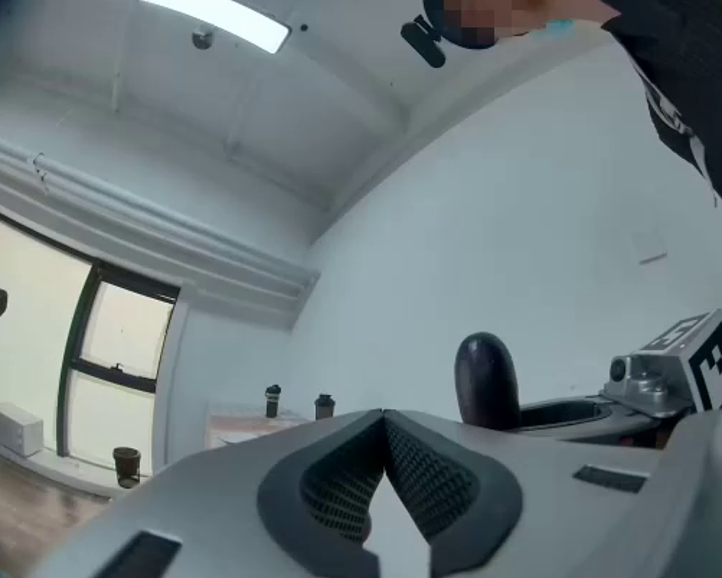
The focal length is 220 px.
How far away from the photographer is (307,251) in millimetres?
2413

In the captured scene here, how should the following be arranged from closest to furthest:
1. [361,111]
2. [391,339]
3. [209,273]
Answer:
[391,339] → [361,111] → [209,273]

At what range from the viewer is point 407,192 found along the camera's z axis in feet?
4.04

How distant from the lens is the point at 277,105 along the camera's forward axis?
1.72 meters

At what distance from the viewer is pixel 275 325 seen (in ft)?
6.79

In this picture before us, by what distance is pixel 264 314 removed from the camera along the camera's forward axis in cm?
203.1

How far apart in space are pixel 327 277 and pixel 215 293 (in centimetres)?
104.0

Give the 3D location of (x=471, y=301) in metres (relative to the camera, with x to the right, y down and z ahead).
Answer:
(0.391, 0.045, 0.705)

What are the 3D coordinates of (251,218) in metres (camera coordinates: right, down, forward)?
(-1.117, -0.712, 2.085)

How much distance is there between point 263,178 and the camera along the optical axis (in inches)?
89.21

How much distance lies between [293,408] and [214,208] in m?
1.93

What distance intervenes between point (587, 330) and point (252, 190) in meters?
2.75

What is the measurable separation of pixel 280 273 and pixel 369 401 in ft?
4.64

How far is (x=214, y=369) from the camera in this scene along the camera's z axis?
1.62 metres

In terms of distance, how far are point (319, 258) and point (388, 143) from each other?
1373 mm

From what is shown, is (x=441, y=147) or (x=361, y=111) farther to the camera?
(x=361, y=111)

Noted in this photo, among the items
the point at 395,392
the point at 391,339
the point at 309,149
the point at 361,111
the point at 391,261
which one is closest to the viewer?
the point at 395,392

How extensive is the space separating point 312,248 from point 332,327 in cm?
116.2

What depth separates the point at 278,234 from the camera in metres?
2.24

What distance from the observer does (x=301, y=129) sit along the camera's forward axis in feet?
6.43

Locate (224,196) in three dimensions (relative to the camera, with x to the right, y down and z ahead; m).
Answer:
(-1.372, -0.909, 1.940)

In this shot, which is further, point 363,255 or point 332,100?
point 332,100

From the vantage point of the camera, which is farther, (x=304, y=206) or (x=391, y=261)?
(x=304, y=206)
